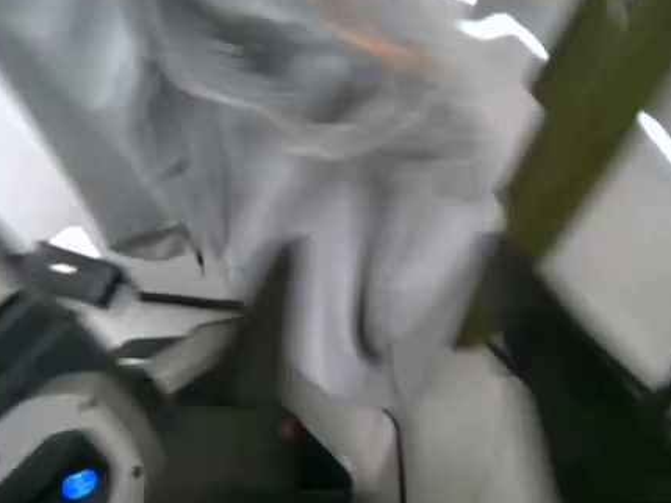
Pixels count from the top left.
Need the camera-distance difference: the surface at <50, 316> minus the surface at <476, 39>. -0.97 meters
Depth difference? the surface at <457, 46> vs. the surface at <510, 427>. 0.39 meters
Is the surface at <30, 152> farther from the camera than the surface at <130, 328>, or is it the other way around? the surface at <30, 152>
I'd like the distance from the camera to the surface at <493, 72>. 1.31 meters
